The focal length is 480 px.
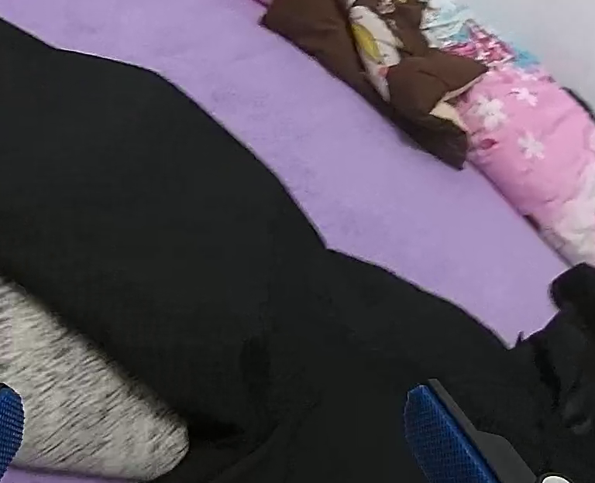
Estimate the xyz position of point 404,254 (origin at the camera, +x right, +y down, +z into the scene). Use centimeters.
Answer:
(11.6, 1.3, 50.6)

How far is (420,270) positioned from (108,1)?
1.911 feet

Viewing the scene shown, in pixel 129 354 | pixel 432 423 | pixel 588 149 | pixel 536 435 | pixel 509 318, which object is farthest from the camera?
pixel 588 149

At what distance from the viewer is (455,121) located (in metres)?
0.69

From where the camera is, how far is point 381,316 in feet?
1.25

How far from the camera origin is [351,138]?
2.078 ft

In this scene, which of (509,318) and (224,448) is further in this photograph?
(509,318)

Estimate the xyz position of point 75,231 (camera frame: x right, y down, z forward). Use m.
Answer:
(-0.109, -0.006, 0.218)

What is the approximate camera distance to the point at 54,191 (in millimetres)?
229

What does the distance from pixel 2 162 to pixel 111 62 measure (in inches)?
6.26

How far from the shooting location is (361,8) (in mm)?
752

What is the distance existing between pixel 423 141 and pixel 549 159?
0.793 ft

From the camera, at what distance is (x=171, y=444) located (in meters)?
0.21

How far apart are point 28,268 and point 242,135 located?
35.6cm

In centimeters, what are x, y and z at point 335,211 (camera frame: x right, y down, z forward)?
(4.0, -3.1, 49.9)

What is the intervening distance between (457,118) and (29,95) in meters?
0.61

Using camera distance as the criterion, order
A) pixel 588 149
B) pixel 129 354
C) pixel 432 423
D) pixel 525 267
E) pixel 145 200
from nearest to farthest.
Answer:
pixel 432 423 < pixel 129 354 < pixel 145 200 < pixel 525 267 < pixel 588 149

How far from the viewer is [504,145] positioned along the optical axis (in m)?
0.74

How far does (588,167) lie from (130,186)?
81.4 cm

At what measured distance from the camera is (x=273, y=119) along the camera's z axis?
57.2 cm

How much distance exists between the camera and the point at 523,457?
0.34m

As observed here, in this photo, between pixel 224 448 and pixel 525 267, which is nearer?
pixel 224 448

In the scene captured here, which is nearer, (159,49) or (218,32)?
(159,49)
